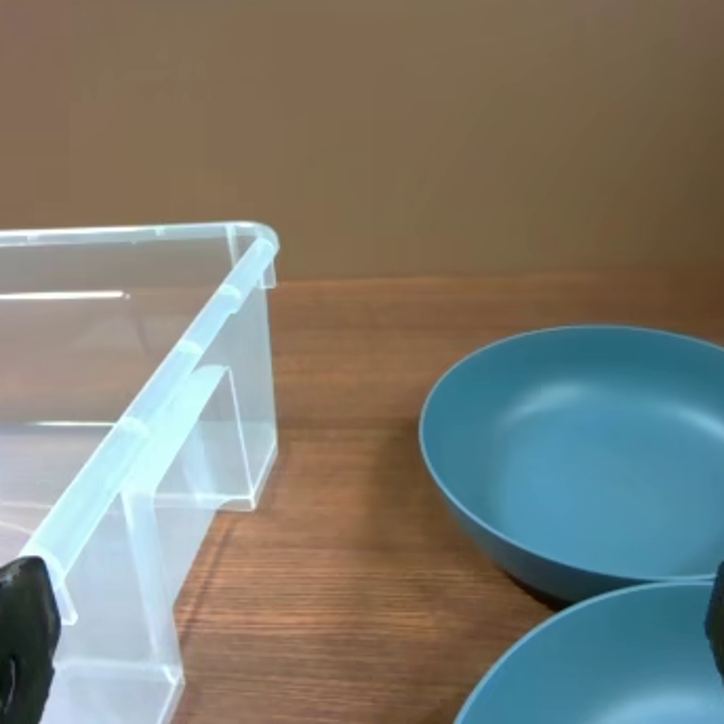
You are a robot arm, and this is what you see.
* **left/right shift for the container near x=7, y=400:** 0.260 metres to the left
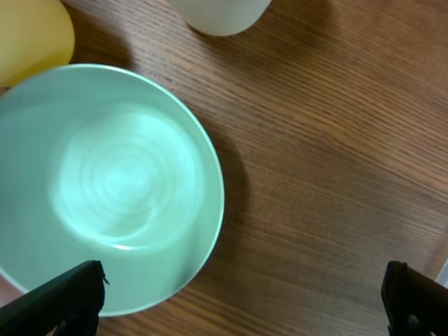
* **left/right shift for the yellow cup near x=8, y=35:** 0.094 metres to the left
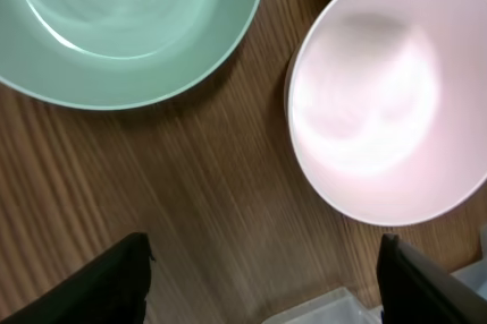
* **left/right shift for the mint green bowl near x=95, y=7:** 0.078 metres to the left
